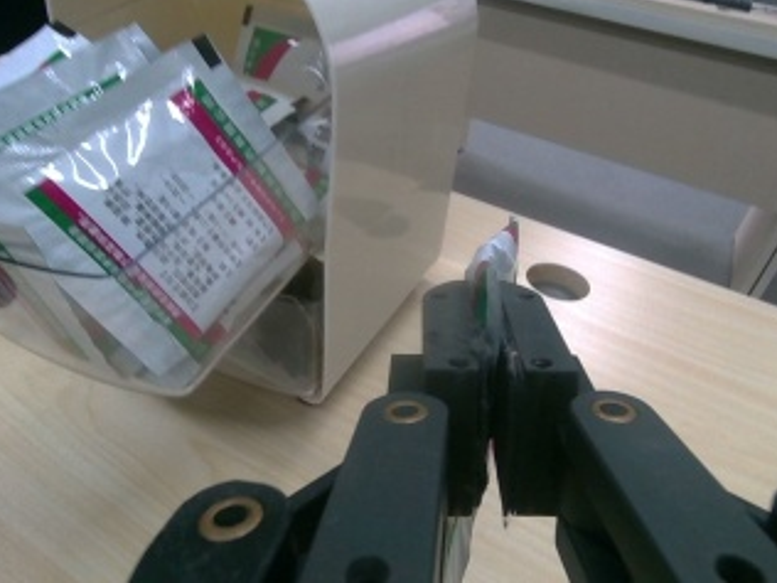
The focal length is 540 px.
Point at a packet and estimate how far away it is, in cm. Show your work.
Pixel: (158, 195)
Endpoints: (81, 114), (252, 308)
Size in pixels = √((252 − 81)² + (308 − 114)²) = 259 px
True size ≈ 7.4 cm
Distance from the camera = focal length × true size / size in pixels = 540 × 7.4 / 259 = 15.4 cm
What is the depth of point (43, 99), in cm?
15.0
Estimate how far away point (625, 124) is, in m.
1.433
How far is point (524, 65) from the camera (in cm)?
148.2
